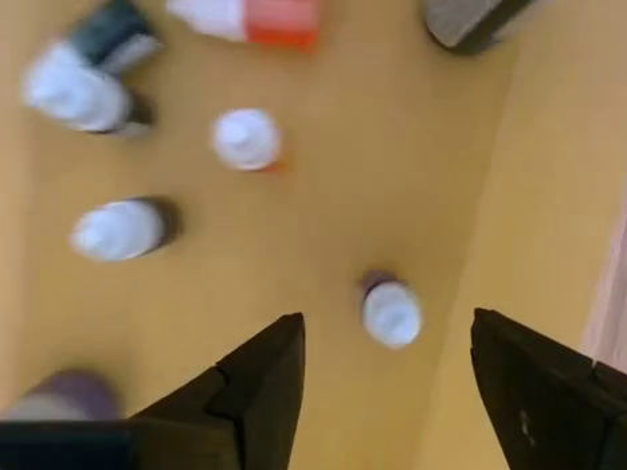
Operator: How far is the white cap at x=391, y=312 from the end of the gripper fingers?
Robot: 2.8 centimetres
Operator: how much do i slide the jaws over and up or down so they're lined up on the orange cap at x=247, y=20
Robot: 4.1 centimetres to the left, then 7.6 centimetres up
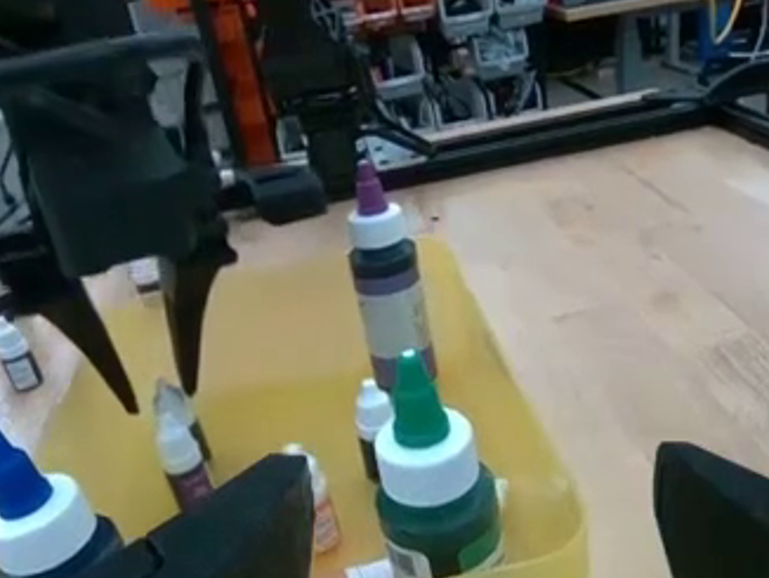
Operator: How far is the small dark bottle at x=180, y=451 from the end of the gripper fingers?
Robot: 25.1 centimetres
